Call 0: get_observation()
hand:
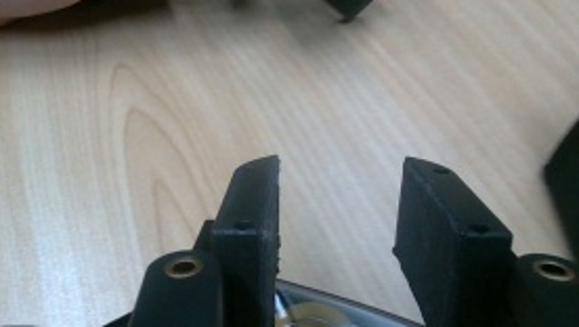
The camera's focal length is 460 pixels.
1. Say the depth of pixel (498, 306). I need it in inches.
2.9
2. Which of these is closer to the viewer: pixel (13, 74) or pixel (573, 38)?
pixel (13, 74)
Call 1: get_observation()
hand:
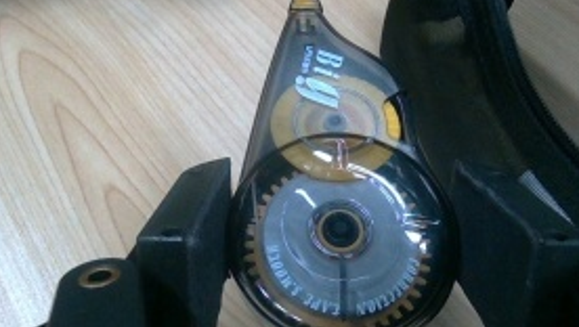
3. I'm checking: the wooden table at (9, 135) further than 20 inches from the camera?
no
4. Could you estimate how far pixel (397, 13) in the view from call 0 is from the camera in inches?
9.4
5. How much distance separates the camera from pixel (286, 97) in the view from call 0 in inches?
8.0
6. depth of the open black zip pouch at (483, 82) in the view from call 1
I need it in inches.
5.5
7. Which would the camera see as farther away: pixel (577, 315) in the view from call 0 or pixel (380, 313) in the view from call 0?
pixel (380, 313) in the view from call 0
